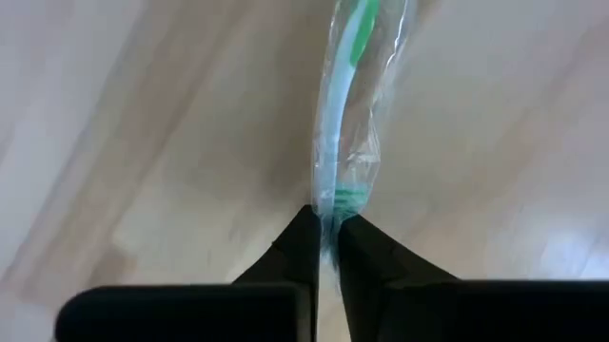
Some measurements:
depth of the surface at (542, 163): 10.4 centimeters
the surface at (15, 218) observed depth: 11.4 centimeters
the green-white plastic-wrapped toothbrush at (344, 113) → the surface at (525, 252) length: 8.6 centimeters
the green-white plastic-wrapped toothbrush at (344, 113) depth: 10.1 centimeters
